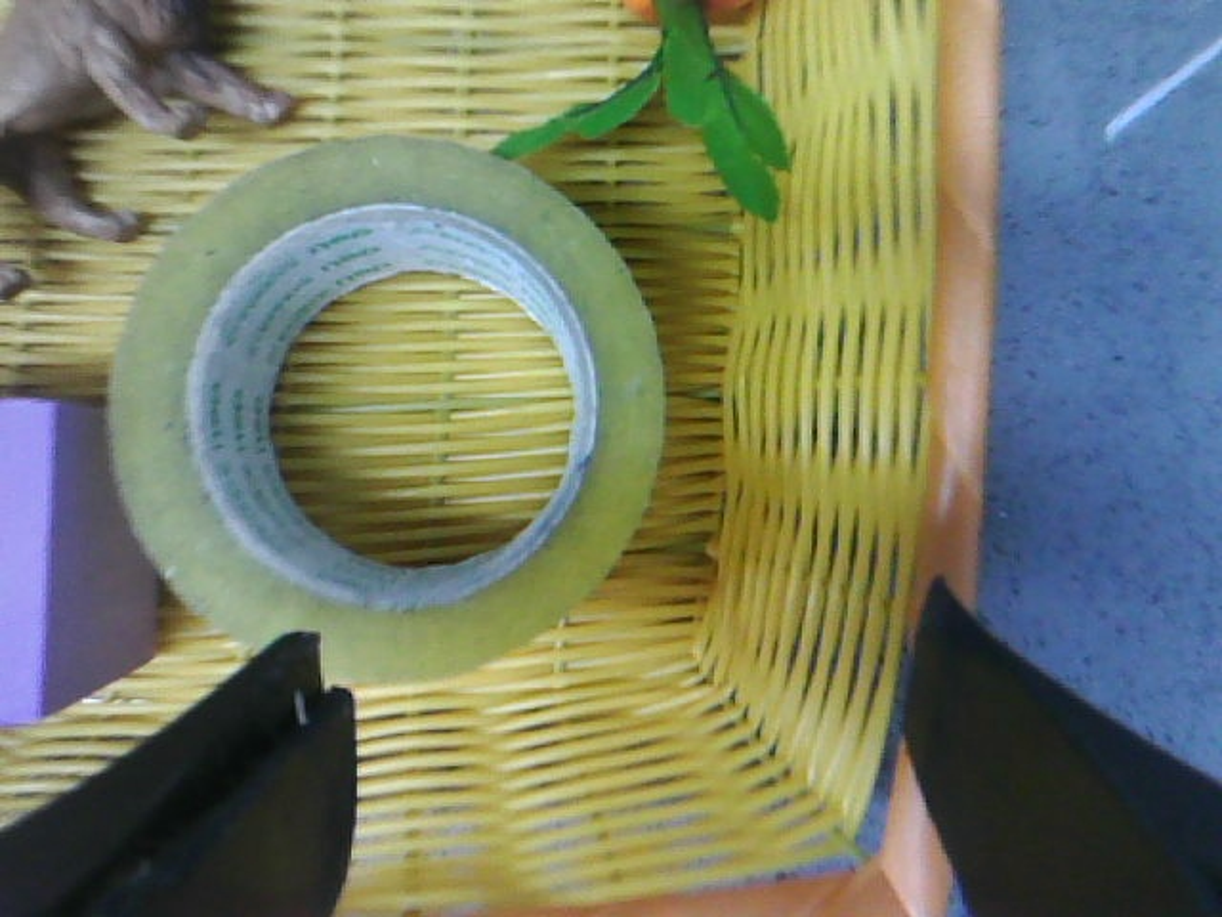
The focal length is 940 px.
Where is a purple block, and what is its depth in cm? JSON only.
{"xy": [79, 581], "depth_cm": 19.3}
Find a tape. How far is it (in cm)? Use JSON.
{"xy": [346, 214], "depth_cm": 19.5}
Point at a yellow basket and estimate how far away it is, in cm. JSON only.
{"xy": [684, 736], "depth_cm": 22.6}
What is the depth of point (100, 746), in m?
0.234
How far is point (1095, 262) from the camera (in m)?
0.267
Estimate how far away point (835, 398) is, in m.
0.216
